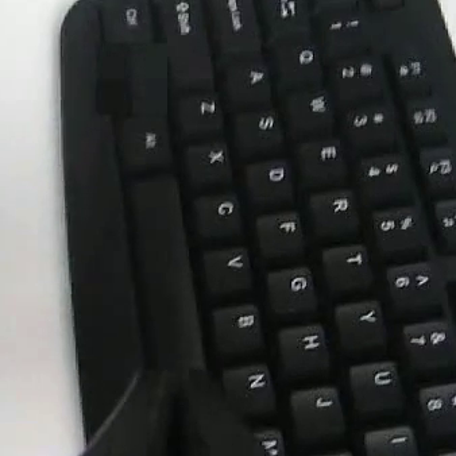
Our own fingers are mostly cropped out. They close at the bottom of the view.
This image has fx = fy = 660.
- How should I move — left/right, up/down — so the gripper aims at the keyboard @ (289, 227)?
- 0.039 m right and 0.011 m up
